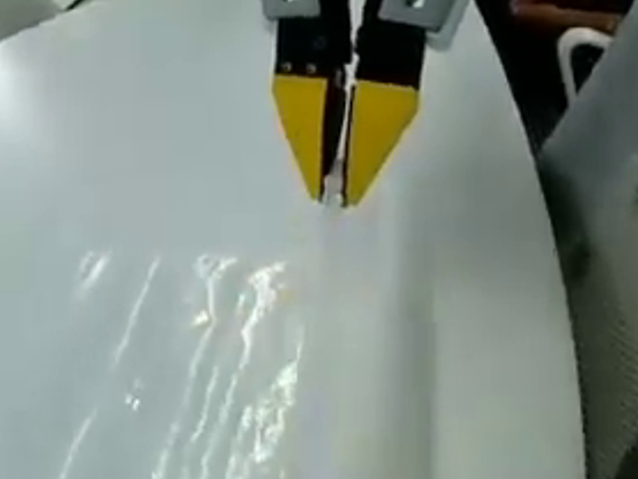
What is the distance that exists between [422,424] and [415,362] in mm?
29

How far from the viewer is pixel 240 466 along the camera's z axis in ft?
0.613

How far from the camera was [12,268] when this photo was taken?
300 millimetres

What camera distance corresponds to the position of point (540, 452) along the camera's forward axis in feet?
0.552

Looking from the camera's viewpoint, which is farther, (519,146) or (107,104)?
(107,104)

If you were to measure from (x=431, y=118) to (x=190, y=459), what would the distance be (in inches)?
9.88

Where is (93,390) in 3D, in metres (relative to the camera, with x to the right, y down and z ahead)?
(-0.116, 0.075, 0.223)

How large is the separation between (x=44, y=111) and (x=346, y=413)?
1.494 ft

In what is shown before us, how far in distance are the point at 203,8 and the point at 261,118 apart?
293 mm

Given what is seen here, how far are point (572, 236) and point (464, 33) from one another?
0.748ft

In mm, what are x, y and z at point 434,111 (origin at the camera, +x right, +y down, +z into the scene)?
(78, -88, 317)

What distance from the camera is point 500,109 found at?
0.310 metres

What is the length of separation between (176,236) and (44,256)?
10.4 cm

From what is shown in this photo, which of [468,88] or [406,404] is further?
[468,88]

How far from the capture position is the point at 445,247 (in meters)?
0.243

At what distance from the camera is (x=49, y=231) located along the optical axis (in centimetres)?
31.6

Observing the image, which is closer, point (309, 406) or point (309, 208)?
point (309, 406)

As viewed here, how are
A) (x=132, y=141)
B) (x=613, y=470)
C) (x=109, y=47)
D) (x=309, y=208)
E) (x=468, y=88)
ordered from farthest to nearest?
1. (x=109, y=47)
2. (x=132, y=141)
3. (x=468, y=88)
4. (x=309, y=208)
5. (x=613, y=470)

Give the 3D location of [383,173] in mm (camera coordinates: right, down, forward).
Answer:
(38, -39, 285)

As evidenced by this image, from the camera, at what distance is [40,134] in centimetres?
42.3

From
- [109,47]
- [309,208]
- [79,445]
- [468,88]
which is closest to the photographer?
[79,445]

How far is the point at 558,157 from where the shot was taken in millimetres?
263

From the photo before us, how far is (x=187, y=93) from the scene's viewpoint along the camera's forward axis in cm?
39.6
